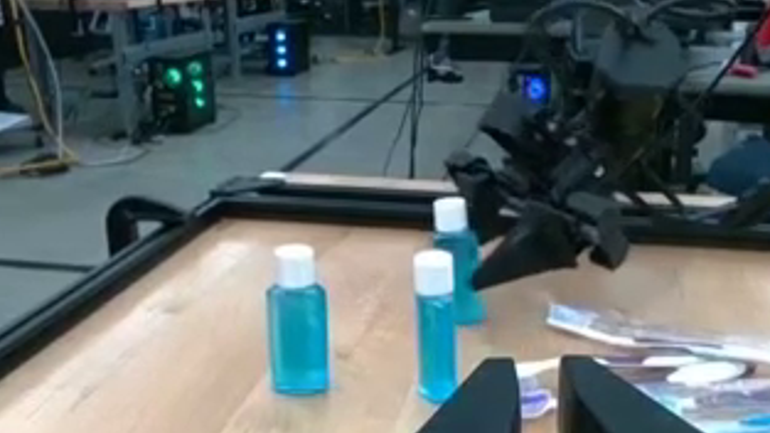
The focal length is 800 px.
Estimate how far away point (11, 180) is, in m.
4.034
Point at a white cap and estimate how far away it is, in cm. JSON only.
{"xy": [434, 262], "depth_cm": 45.1}
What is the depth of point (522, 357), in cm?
53.4
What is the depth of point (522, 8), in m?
1.374
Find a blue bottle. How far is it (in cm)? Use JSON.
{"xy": [296, 298], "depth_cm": 46.3}
